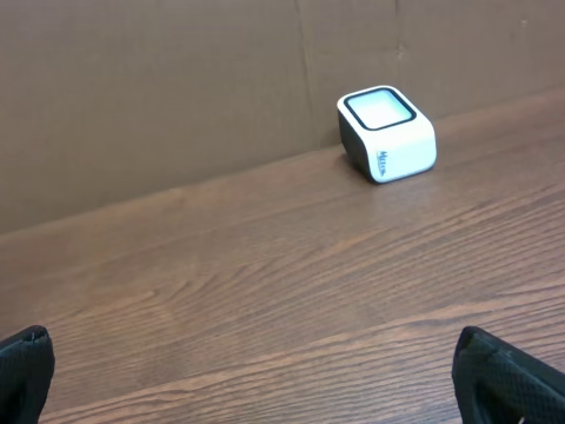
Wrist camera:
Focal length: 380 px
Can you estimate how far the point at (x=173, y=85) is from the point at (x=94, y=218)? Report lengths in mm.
239mm
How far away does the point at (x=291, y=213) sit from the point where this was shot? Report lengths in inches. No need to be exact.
19in
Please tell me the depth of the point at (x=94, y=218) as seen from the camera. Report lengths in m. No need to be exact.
0.57m
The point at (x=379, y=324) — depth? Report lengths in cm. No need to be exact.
31cm
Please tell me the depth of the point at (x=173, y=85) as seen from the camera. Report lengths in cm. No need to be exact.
56cm
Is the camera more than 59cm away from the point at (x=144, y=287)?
No
